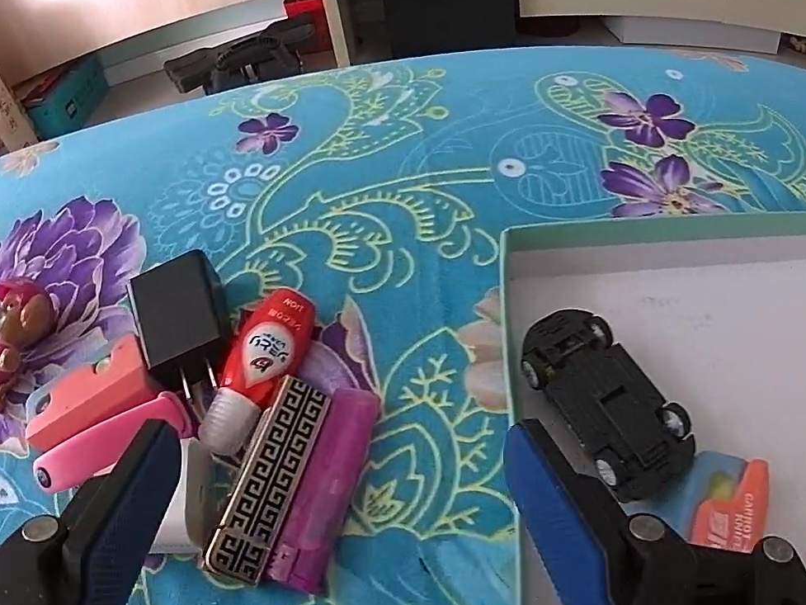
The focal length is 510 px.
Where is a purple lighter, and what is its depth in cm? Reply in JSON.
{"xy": [333, 469], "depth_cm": 17.4}
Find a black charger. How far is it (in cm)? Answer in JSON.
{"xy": [176, 316], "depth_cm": 21.1}
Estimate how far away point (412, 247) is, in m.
0.242
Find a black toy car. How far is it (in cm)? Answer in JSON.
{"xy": [614, 394], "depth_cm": 14.6}
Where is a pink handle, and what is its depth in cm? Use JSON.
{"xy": [94, 452], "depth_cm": 16.1}
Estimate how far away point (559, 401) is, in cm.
15.2
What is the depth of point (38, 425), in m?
0.192
